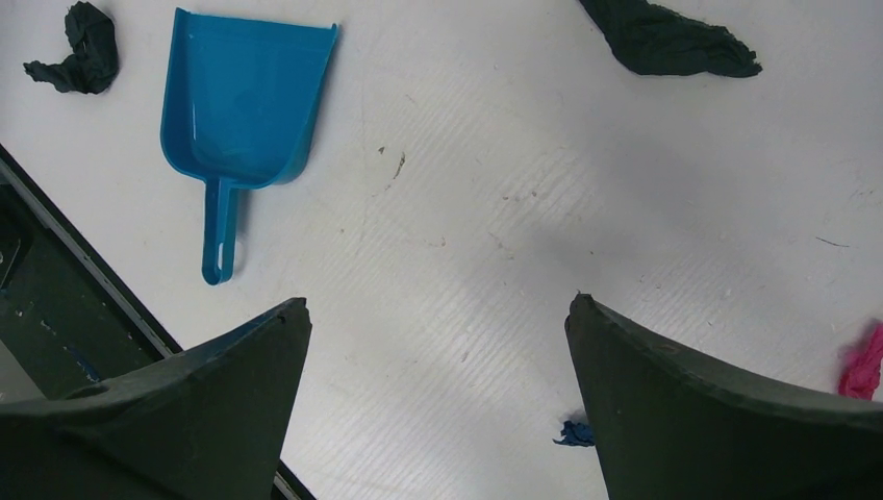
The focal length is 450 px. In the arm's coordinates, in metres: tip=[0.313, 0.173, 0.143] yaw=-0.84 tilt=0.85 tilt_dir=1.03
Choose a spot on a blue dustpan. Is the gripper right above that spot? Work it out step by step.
Blue dustpan: pixel (247, 65)
Spot straight below the gripper: (504, 262)
Error right in the picture ≈ -0.180 m
Error up in the picture ≈ 0.133 m
Picture right, in the arm's axes = (cos(yaw), sin(yaw)) = (cos(-0.84), sin(-0.84)) = (0.667, -0.745)
Picture up, in the arm's axes = (-sin(yaw), cos(yaw)) = (0.745, 0.667)
Move = error right × picture right + error up × picture up = -0.180 × (0.667, -0.745) + 0.133 × (0.745, 0.667) = (-0.021, 0.223) m
Goal = tip + move = (0.313, 0.173) + (-0.021, 0.223) = (0.292, 0.396) m
Distance to move = √((-0.021)² + 0.223²) = 0.224 m
Lined up (within 0.02 m)? 0.224 ≥ 0.02, so no
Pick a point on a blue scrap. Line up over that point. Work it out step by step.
Blue scrap: pixel (578, 434)
Spot straight below the gripper: (504, 262)
Error right in the picture ≈ 0.045 m
Error up in the picture ≈ -0.098 m
Picture right, in the arm's axes = (cos(yaw), sin(yaw)) = (cos(-0.84), sin(-0.84)) = (0.667, -0.745)
Picture up, in the arm's axes = (-sin(yaw), cos(yaw)) = (0.745, 0.667)
Move = error right × picture right + error up × picture up = 0.045 × (0.667, -0.745) + (-0.098) × (0.745, 0.667) = (-0.043, -0.099) m
Goal = tip + move = (0.313, 0.173) + (-0.043, -0.099) = (0.270, 0.074) m
Distance to move = √((-0.043)² + (-0.099)²) = 0.108 m
Lined up to begin with (within 0.02 m)? 0.108 ≥ 0.02, so no
